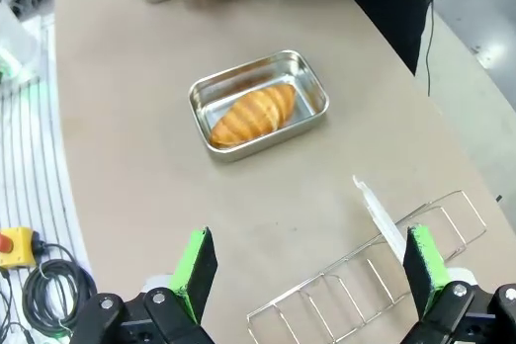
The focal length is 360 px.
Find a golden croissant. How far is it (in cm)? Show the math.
Pixel: (262, 111)
Endpoints: (211, 130), (293, 99)
Size in the image = sqrt((293 - 211)^2 + (130 - 99)^2) = 88 px
Physical size ≈ 13.1 cm
Depth = focal length * physical size / size in the image = 360 * 13.1 / 88 = 53.6 cm
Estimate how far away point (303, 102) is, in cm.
56.6
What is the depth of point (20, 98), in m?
0.716
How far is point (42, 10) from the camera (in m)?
2.017
